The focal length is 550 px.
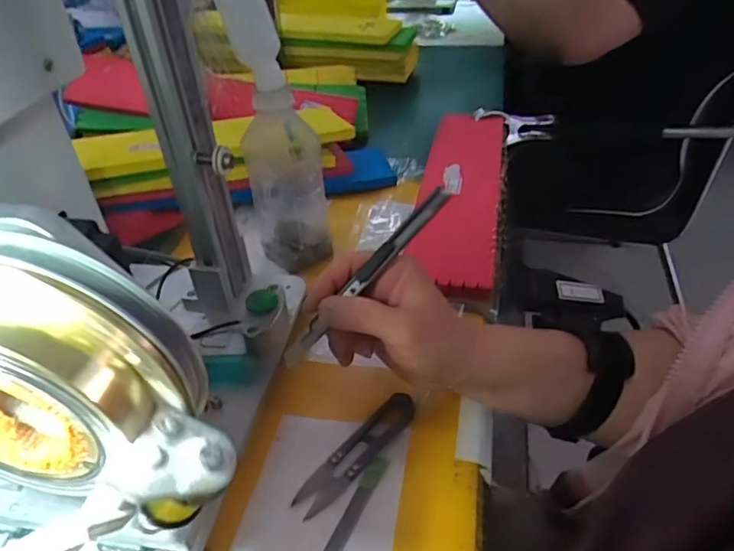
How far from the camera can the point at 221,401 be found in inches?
14.55

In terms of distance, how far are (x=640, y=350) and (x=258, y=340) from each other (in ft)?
0.891

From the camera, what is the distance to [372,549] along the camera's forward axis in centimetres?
30.4

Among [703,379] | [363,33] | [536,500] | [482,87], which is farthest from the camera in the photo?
[482,87]

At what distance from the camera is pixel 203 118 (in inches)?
15.16

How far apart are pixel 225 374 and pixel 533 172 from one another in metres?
0.946

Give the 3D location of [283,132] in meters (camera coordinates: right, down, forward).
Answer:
(-0.068, -0.117, 0.453)

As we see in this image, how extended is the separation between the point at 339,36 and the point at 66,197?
486 mm

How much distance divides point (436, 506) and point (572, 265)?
52.82 inches

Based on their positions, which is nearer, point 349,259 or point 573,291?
point 349,259

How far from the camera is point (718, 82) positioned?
3.608ft

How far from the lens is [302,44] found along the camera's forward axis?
0.810m

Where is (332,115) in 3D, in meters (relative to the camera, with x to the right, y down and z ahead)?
(-0.039, -0.181, 0.628)

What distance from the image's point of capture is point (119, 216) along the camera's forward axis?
1.842 feet

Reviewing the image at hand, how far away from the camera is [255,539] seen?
314 millimetres

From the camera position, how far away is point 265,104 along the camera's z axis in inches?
17.30

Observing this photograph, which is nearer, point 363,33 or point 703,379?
point 703,379

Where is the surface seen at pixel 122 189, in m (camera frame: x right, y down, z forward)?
(-0.240, -0.084, 0.544)

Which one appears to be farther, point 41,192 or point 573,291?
point 41,192

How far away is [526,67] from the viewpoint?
32.94 inches

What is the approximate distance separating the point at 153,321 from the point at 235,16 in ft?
0.963

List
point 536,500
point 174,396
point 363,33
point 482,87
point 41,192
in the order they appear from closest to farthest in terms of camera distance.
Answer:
point 174,396 → point 41,192 → point 536,500 → point 363,33 → point 482,87

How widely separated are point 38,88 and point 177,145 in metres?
0.092
